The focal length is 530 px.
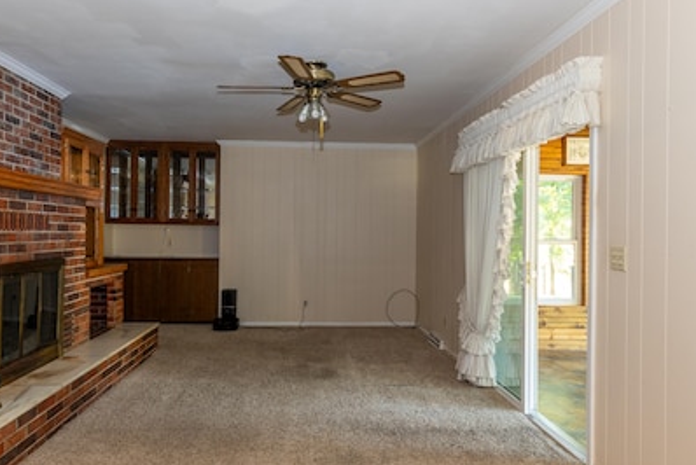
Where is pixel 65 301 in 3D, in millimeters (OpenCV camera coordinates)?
(-2272, 554, 4119)

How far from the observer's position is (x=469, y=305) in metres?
4.44

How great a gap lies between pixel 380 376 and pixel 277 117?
2836mm

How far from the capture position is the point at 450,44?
3304 millimetres

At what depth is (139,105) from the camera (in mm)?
4913

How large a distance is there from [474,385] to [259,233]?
12.0ft

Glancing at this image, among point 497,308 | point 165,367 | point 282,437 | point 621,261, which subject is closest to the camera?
point 621,261

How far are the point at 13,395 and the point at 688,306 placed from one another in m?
3.52

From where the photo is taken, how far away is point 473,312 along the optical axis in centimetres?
436

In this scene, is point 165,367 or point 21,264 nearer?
point 21,264

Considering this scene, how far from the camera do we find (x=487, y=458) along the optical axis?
298 centimetres

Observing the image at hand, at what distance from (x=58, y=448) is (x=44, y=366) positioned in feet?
3.11

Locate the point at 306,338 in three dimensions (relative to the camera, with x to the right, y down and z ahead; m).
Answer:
(-0.50, 1.25, 6.24)

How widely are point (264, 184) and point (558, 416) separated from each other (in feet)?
14.9

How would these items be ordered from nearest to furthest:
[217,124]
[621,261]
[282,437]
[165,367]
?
[621,261]
[282,437]
[165,367]
[217,124]

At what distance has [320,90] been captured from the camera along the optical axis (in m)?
3.33

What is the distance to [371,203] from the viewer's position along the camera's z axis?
7117mm

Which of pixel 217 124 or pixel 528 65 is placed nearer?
pixel 528 65

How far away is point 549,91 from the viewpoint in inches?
120

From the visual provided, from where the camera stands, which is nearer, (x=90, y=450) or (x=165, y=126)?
(x=90, y=450)

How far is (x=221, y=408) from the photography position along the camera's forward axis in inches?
146

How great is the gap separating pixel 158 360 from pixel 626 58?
4.50 m

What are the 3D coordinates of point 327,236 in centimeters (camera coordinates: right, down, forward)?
(-29, 6, 708)
